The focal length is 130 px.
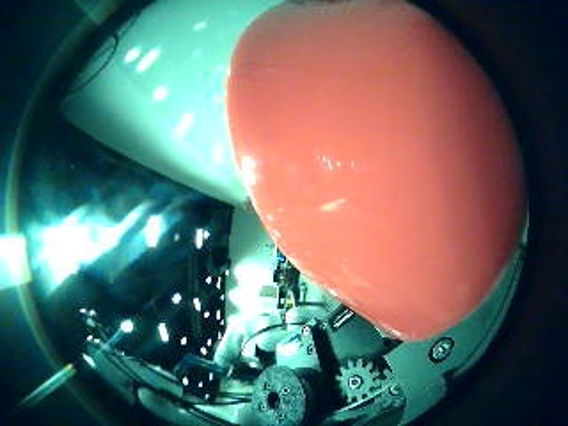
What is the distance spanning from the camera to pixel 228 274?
5.15 meters
